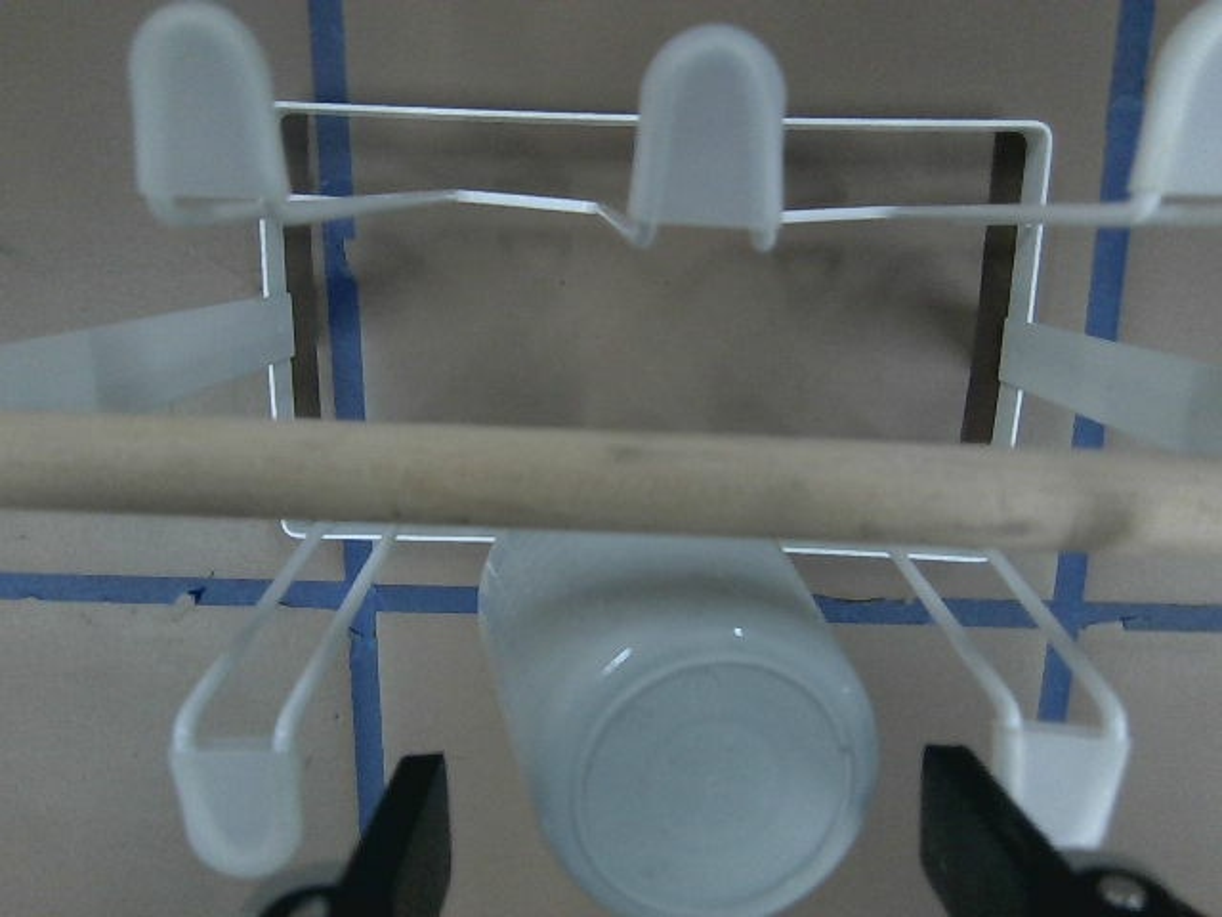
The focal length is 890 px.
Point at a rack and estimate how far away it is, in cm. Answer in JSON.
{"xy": [709, 115], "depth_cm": 11.6}
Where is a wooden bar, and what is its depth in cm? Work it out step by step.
Pixel: (571, 478)
Opposite edges: (609, 529), (613, 431)
Size in pixels = sqrt((613 - 609)^2 + (529 - 431)^2) = 98 px
Real size ≈ 1.2 cm
Depth = focal length * real size / size in pixels = 890 * 1.2 / 98 = 10.9 cm
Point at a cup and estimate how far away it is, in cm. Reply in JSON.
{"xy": [676, 755], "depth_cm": 13.8}
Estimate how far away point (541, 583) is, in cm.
16.7
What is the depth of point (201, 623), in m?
0.31
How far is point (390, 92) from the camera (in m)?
0.27
